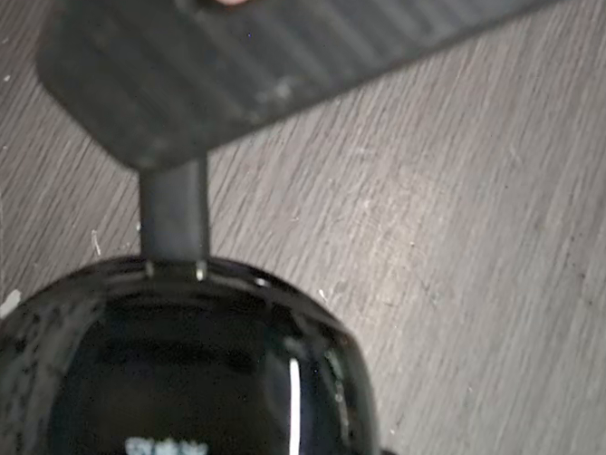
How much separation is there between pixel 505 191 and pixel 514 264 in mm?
23

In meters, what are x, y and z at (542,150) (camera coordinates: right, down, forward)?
(0.079, -0.027, 0.235)

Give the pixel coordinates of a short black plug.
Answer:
(172,216)

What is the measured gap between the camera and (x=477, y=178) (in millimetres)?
226

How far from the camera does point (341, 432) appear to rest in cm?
7.9

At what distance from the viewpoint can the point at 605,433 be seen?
23.2cm

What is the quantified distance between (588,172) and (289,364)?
0.634 feet

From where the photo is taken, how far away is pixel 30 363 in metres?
0.07

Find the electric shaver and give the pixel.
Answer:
[176, 377]

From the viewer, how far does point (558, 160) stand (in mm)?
236

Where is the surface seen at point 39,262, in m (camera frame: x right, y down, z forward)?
(-0.080, 0.010, 0.175)

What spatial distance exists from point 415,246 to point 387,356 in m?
0.03

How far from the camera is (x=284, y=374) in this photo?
0.07m

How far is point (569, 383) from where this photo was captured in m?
0.23

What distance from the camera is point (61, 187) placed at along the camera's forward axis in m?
0.18
